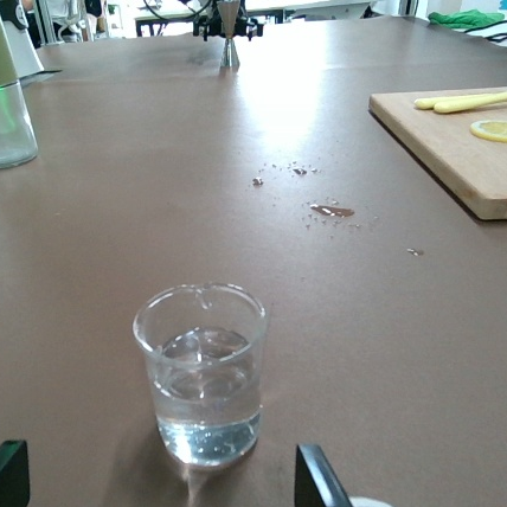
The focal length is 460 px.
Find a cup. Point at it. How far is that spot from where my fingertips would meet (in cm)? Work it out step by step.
Where the fingertips would meet: at (165, 453), depth ≈ 16.4 cm
Cup: at (199, 332), depth ≈ 20.6 cm
Forward = object depth − fingertip depth = 20.6 − 16.4 = 4.2 cm
Right of the fingertips ≈ 1.2 cm
Down from the fingertips ≈ -3.9 cm
Total distance = √(forward² + right² + down²) = √(4.2² + 1.2² + (-3.9)²) = 5.9 cm
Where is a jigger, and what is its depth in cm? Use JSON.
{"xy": [229, 62], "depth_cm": 92.6}
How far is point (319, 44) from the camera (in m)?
1.08
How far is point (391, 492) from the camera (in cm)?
16.9
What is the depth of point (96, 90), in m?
0.84
